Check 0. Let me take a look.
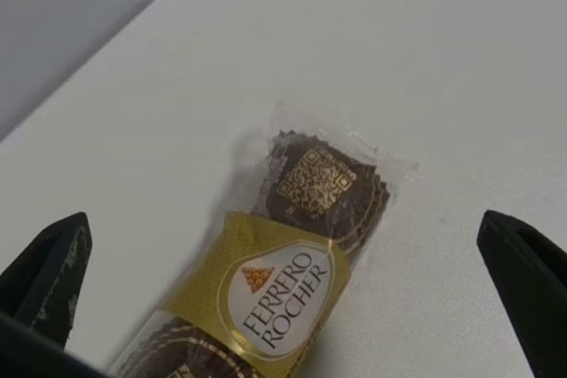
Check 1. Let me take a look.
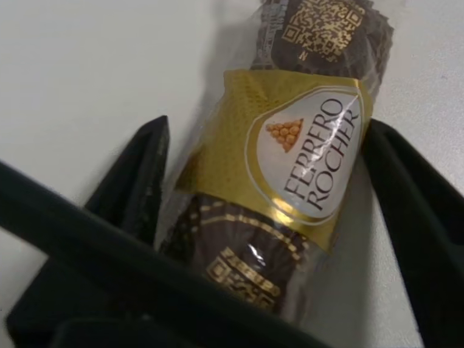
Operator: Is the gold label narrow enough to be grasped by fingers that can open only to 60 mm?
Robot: Yes
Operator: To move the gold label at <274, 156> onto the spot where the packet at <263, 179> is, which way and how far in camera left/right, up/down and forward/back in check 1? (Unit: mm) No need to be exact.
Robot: Left 3 mm, down 5 mm, back 2 mm
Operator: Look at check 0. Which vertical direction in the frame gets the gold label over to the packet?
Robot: Down
